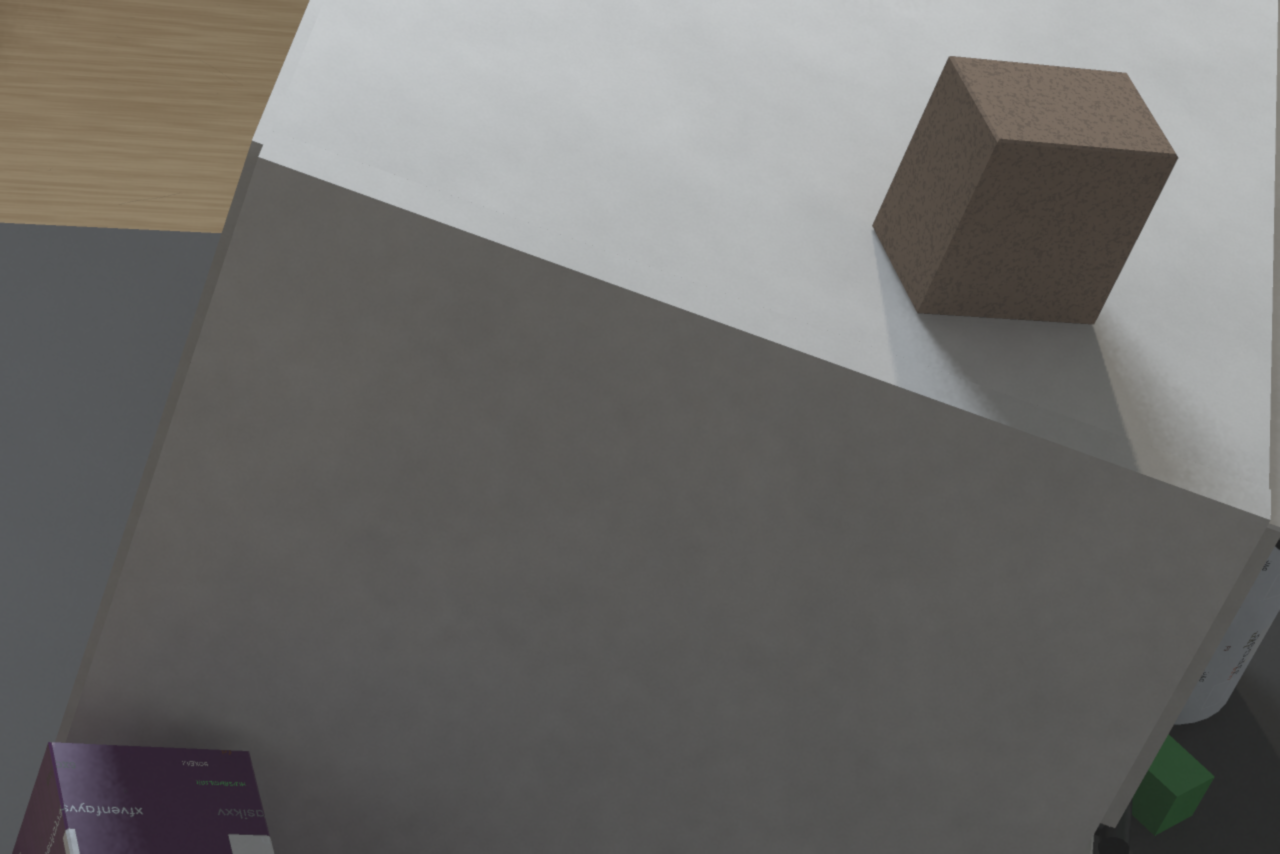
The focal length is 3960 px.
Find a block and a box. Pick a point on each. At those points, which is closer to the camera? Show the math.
Block: at (1170, 788), depth: about 150.1 cm
Box: at (1023, 191), depth: about 114.2 cm
Comparison: 114.2 < 150.1
Answer: box
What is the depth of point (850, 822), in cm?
123.2
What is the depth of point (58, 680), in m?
1.38
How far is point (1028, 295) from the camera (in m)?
1.17
